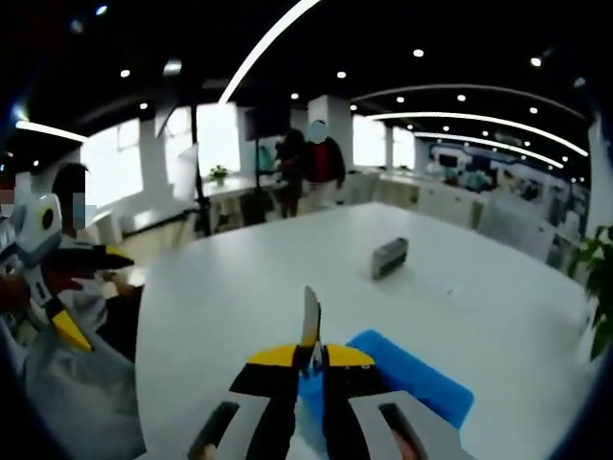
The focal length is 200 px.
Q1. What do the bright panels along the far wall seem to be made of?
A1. Glass, as they look like windows

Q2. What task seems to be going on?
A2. Handling small objects at a table

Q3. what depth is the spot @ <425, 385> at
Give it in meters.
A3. 0.16 metres

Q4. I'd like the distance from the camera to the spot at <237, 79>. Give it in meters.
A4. 2.21 metres

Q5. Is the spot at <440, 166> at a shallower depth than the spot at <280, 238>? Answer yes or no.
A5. no

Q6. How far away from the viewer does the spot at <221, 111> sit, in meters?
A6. 3.11 metres

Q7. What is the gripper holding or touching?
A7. It seems to be holding a thin, upright object with a pale, pointed top.

